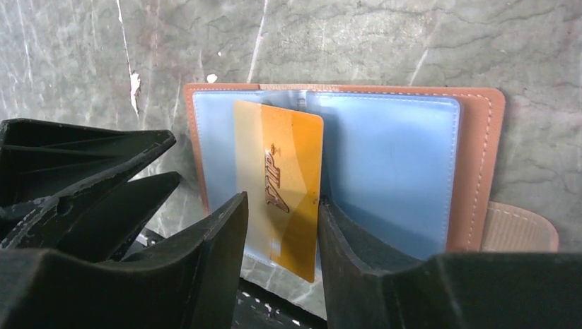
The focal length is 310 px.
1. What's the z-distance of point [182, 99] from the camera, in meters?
0.19
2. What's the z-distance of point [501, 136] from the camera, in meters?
0.10
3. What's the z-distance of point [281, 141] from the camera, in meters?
0.14
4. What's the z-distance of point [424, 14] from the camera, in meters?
0.11
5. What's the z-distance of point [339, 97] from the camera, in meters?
0.13
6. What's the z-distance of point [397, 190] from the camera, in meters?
0.12
